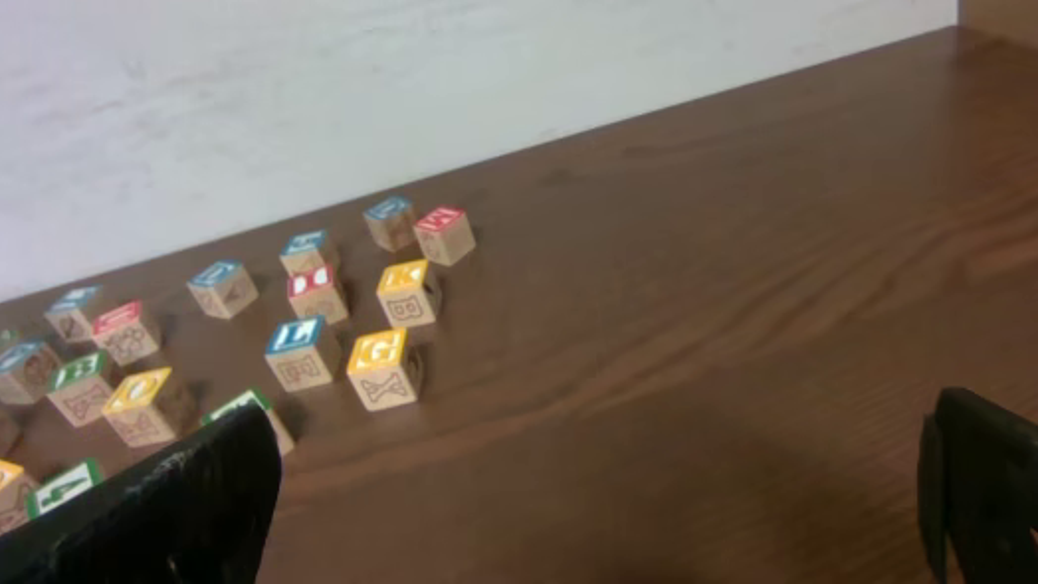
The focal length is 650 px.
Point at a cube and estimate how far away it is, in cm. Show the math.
Pixel: (222, 288)
Endpoints: (209, 267), (239, 311)
Size in the image = √((239 − 209)² + (311 − 267)²) = 53 px
Real size ≈ 3.9 cm
Depth = focal length × real size ÷ size in the image = 650 × 3.9 ÷ 53 = 47.8 cm
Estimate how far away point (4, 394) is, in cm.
42.4
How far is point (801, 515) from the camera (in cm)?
25.6
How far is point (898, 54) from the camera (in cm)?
64.4
